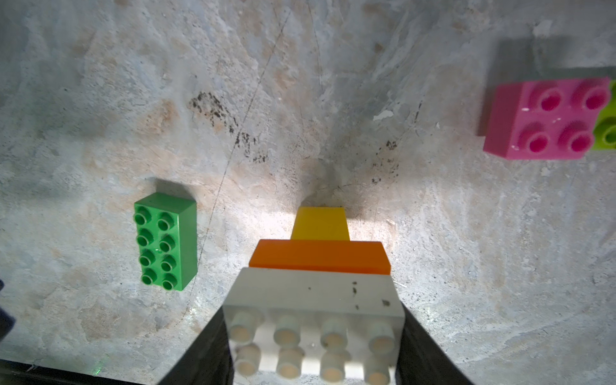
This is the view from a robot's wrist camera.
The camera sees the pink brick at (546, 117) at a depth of 10cm.
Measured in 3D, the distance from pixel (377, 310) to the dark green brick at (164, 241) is 14cm.
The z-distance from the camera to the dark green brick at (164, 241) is 15cm.
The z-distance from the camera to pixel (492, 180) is 13cm.
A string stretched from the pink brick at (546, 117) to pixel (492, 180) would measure 5cm.
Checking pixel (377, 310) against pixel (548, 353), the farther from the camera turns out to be pixel (548, 353).
